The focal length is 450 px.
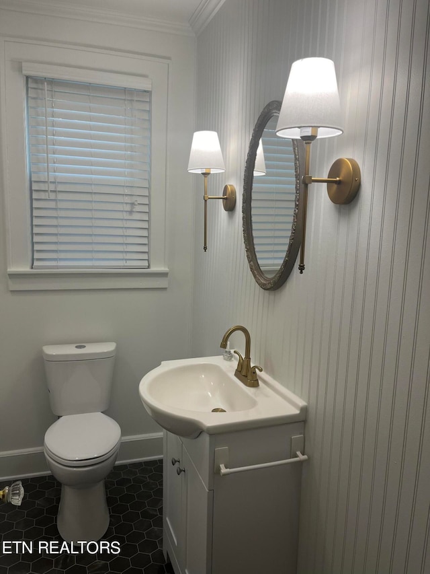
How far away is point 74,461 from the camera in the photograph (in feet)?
6.65

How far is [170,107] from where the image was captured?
8.84 ft

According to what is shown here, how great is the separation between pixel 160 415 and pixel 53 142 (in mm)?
1750

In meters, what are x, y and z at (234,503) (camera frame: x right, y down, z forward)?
(0.06, 0.70, 1.45)

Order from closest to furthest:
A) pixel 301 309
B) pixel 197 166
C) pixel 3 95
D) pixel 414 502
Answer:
pixel 414 502 → pixel 301 309 → pixel 197 166 → pixel 3 95

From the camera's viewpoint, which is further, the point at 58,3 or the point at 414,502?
the point at 58,3

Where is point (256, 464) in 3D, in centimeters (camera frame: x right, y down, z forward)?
(13, 57, 146)

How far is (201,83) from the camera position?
8.57ft

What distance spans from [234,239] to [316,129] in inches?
38.2

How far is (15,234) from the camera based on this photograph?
251 centimetres

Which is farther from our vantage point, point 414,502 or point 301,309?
point 301,309

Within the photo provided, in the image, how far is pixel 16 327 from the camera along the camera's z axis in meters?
2.58

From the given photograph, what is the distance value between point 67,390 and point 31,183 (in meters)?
1.17

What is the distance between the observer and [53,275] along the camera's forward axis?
8.51ft

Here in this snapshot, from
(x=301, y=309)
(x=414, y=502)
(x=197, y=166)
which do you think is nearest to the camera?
(x=414, y=502)

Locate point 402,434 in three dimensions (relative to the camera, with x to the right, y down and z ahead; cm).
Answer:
(44, 35, 107)

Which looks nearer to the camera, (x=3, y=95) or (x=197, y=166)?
(x=197, y=166)

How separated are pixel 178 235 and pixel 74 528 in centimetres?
168

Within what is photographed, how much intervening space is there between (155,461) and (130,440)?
0.71 ft

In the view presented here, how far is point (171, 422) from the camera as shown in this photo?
4.84 ft

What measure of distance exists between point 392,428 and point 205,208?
4.48 feet

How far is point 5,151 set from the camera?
2426mm

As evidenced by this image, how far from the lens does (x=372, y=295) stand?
117 cm
